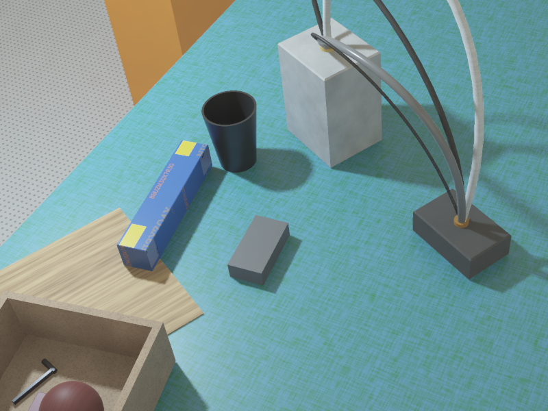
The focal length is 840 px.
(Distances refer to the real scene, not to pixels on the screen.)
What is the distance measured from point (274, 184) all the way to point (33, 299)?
0.365 m

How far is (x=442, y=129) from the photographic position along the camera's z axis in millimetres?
1193

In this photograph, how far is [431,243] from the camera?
3.411 feet

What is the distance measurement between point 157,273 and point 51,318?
152 mm

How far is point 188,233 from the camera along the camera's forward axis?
43.40 inches

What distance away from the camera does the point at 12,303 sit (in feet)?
3.159

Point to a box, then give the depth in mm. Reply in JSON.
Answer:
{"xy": [165, 206], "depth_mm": 1082}

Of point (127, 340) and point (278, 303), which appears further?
point (278, 303)

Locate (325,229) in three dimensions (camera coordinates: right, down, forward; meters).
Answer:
(0.066, 0.031, 1.084)

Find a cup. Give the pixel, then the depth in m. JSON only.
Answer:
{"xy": [233, 137], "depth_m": 1.115}

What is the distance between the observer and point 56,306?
0.941 meters

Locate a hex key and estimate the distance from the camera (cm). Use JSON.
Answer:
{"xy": [38, 381], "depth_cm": 95.2}

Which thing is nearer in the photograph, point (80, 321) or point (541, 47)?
point (80, 321)

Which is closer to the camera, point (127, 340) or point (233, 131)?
point (127, 340)

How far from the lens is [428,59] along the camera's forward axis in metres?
1.307

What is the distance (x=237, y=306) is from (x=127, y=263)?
16.1cm

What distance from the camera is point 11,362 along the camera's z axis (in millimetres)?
982

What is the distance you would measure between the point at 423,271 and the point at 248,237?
0.723ft

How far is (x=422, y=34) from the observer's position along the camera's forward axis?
1.355 metres

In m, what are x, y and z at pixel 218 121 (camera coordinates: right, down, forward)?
(-0.077, -0.117, 1.168)

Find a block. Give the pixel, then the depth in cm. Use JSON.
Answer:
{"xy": [259, 250], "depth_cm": 103.9}
